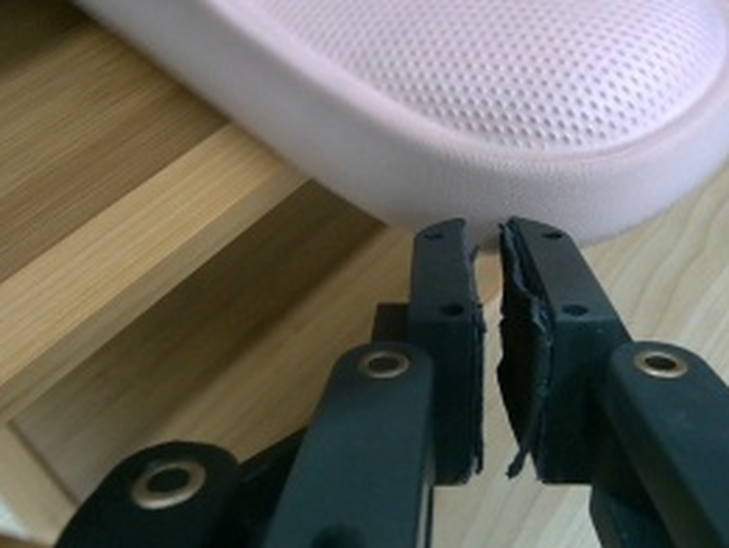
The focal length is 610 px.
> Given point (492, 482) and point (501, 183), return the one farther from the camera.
point (492, 482)
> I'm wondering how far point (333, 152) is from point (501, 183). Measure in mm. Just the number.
38
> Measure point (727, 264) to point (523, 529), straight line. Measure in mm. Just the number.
194
